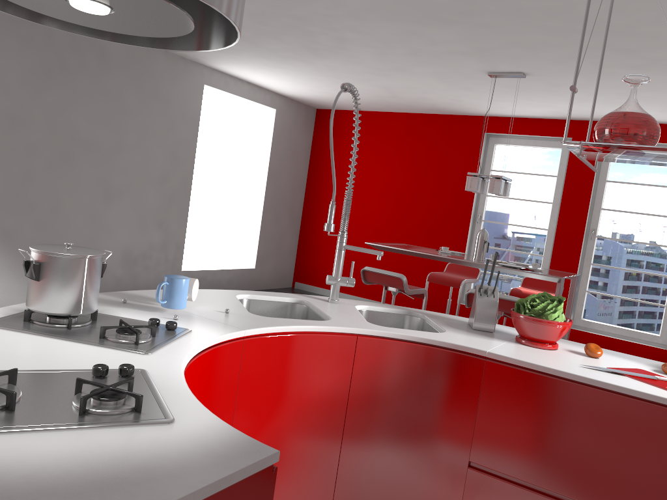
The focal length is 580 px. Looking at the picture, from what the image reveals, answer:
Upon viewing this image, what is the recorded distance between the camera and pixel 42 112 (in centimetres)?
491

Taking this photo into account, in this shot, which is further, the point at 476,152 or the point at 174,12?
the point at 476,152

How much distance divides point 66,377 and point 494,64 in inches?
171

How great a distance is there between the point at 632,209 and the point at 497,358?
5091 mm

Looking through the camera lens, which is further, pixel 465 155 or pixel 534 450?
pixel 465 155

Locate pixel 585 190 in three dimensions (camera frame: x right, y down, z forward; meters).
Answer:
(2.78, -0.66, 6.37)

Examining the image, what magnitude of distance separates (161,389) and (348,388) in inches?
39.3

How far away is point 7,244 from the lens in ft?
15.9

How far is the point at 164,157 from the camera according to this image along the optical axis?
20.0ft

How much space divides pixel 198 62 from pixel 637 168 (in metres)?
4.87

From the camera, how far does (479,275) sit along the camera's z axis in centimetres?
599

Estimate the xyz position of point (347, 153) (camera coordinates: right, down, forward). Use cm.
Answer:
(19, -133, 797)

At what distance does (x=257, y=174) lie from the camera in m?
7.66

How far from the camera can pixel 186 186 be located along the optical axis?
6422mm

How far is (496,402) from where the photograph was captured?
197cm

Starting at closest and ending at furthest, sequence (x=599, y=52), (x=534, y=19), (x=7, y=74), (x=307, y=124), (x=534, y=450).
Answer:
(x=534, y=450) < (x=534, y=19) < (x=599, y=52) < (x=7, y=74) < (x=307, y=124)

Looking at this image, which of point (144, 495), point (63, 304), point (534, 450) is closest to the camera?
point (144, 495)

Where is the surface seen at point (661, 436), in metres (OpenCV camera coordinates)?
(0.97, 0.55, 1.72)

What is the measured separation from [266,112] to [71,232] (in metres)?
3.19

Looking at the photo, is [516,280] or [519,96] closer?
[519,96]

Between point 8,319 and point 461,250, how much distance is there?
240 inches

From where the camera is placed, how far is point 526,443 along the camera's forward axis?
1.92 metres

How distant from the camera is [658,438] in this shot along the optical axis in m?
1.72
